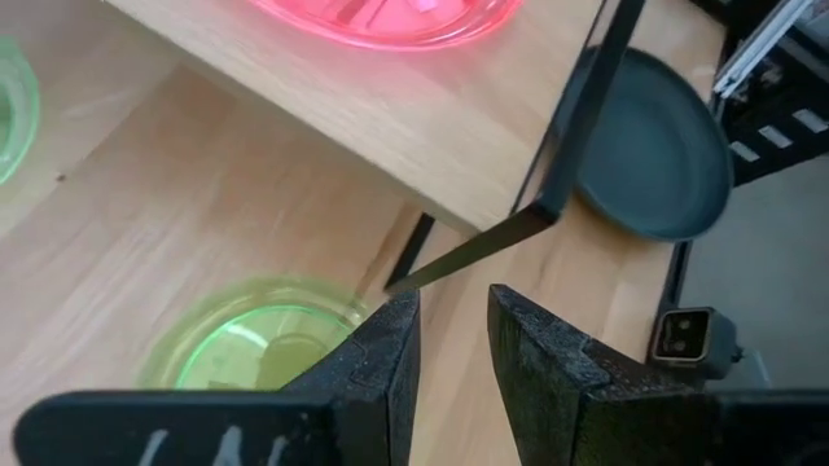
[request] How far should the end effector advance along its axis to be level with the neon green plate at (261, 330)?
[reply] Around 127 mm.
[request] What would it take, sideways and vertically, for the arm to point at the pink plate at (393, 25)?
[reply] 21 mm left, 79 mm up.
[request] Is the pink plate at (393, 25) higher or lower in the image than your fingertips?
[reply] Higher.
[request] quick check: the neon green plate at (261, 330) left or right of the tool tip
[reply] Left.
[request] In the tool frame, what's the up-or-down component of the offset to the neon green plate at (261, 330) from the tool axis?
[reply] 88 mm down.
